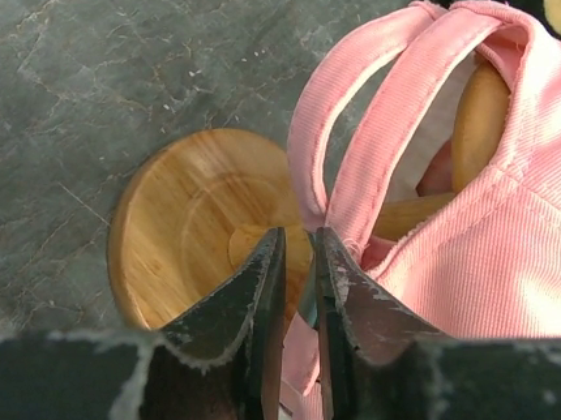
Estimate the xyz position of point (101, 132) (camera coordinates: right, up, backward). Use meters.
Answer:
(-0.102, 0.045, -0.292)

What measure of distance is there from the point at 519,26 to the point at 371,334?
0.429ft

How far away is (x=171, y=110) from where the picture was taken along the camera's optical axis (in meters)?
0.32

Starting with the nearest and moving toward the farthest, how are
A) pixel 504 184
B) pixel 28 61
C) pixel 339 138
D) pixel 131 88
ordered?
pixel 504 184, pixel 28 61, pixel 131 88, pixel 339 138

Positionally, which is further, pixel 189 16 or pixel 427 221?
pixel 189 16

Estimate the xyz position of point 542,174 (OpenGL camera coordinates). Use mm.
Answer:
(77, 11, -146)

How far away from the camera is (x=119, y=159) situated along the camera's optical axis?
0.30 m

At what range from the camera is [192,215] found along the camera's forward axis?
0.990 feet

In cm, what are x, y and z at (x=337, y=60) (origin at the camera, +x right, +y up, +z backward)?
(1.9, 4.9, -16.5)

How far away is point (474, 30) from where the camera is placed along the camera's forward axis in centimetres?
15.1

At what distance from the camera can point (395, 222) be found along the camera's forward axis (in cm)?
16.3

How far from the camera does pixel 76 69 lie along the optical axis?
11.28 inches

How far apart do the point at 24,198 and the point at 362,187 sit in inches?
7.58

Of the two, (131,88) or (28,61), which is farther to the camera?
(131,88)

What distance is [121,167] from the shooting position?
0.30 m

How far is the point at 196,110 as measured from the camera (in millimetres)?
335

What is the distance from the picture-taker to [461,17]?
0.15 metres

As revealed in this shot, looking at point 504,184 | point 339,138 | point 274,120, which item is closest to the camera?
point 504,184

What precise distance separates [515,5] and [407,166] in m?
0.38

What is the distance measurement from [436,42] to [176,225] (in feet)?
0.62

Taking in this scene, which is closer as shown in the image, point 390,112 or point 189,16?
point 390,112

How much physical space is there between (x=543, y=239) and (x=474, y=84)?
0.183 ft
